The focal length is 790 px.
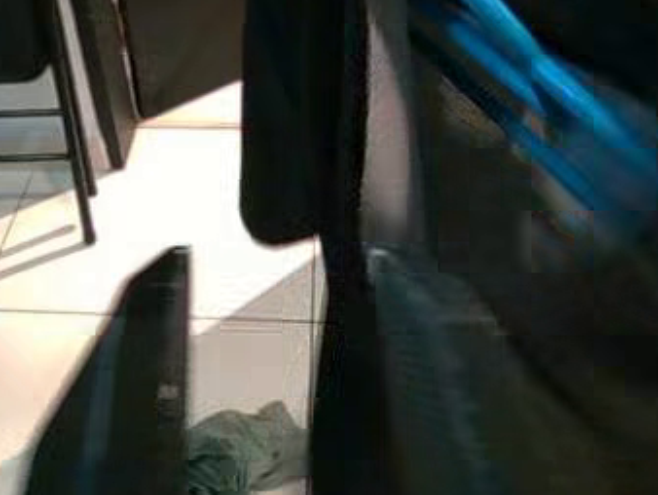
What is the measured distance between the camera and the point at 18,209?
4.334ft

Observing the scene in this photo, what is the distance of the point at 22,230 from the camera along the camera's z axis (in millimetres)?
1286

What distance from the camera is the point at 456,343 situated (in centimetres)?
8.7

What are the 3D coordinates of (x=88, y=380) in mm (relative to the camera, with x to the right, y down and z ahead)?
(-26, 14, 82)

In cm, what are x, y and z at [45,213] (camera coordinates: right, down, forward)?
(-49.6, -5.7, 131.4)

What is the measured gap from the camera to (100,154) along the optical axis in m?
1.352

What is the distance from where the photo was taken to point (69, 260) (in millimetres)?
1244

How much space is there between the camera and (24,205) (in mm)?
1324

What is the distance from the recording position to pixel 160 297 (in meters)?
0.091

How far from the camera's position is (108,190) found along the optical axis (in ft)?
4.424

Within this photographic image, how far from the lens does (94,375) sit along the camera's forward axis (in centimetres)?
8.2
